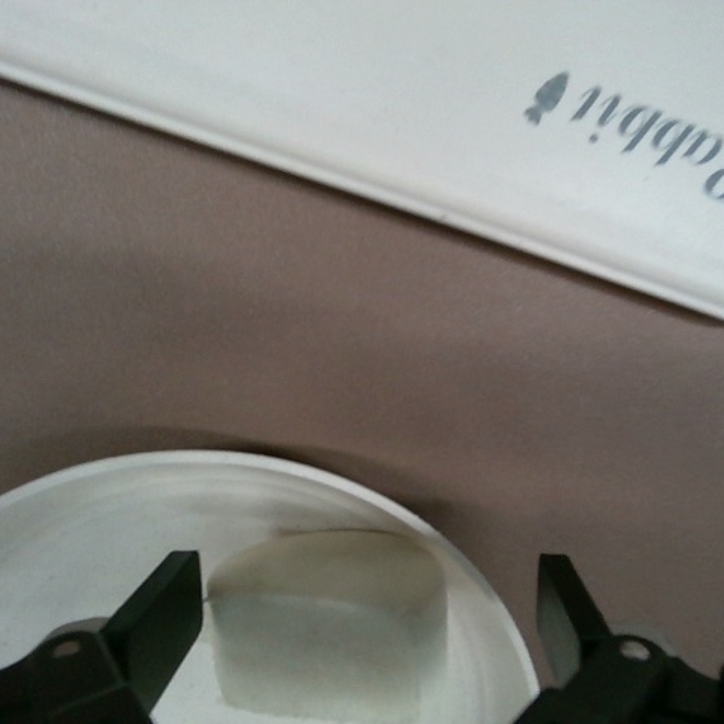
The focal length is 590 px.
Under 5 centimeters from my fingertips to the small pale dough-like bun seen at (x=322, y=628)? Yep.
